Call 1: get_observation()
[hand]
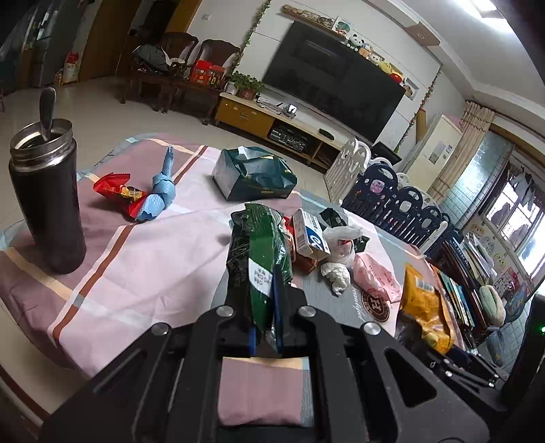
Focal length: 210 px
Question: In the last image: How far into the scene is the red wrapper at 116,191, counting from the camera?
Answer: Approximately 0.240 meters.

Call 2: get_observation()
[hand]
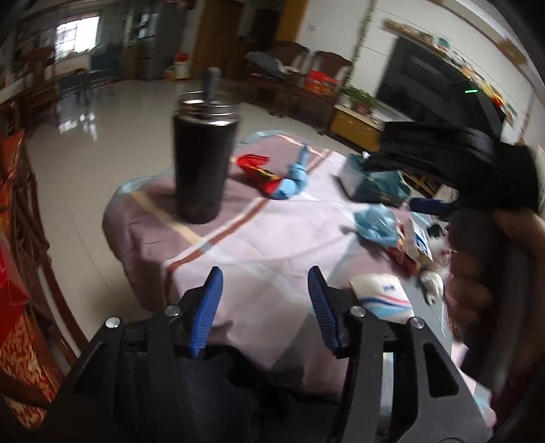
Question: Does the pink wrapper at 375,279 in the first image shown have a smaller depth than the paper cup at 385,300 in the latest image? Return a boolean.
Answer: False

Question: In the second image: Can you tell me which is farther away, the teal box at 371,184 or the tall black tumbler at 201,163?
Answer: The teal box.

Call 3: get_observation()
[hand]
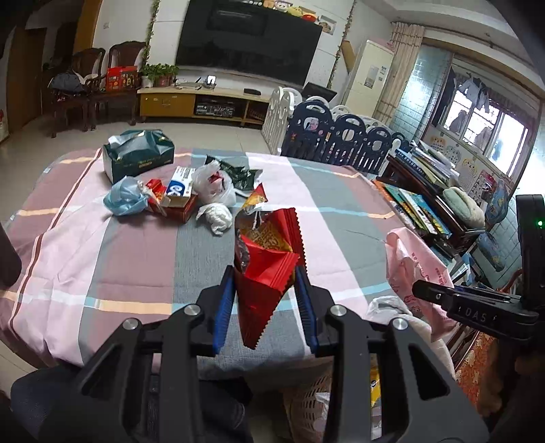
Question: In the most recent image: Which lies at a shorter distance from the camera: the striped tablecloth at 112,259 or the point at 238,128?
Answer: The striped tablecloth at 112,259.

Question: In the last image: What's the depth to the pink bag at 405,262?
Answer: Approximately 0.168 meters.

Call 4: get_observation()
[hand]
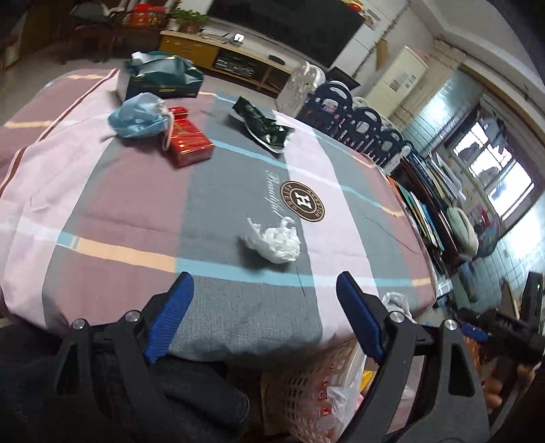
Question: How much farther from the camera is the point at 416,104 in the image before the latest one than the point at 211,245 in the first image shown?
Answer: 1.695 meters.

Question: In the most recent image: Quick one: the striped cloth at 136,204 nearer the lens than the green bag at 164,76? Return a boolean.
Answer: True

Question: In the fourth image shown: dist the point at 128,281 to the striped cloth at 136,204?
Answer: Approximately 0.082 meters.

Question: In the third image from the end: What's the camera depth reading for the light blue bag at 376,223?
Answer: Approximately 0.283 meters.

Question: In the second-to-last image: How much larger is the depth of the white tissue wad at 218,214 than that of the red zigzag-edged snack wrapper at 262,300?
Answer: Approximately 0.224 meters.

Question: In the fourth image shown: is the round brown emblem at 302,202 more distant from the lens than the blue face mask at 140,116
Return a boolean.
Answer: True

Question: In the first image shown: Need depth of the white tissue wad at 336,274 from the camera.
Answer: Approximately 0.320 meters.

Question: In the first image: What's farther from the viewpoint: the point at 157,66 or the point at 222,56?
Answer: The point at 222,56.

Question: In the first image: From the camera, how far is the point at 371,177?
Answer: Approximately 1.476 meters.

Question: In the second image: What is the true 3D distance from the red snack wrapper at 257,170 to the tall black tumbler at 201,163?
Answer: Approximately 0.151 meters.

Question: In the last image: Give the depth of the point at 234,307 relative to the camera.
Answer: Approximately 0.176 meters.

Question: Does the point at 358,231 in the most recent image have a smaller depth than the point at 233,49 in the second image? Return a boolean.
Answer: True

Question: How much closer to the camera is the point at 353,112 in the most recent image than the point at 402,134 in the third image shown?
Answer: 0.871 meters.

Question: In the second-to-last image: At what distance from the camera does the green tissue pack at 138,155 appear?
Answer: Approximately 0.361 meters.

